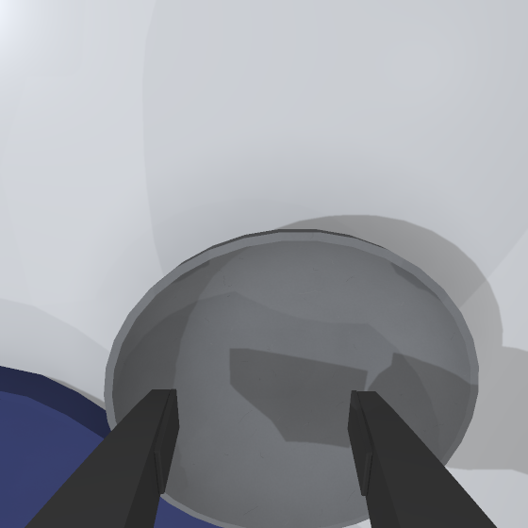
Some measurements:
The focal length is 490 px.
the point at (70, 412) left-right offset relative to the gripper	8.5 cm to the left
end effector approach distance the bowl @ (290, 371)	4.0 cm
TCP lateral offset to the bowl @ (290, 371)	1.2 cm to the right
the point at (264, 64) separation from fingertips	12.3 cm
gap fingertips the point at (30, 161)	12.6 cm
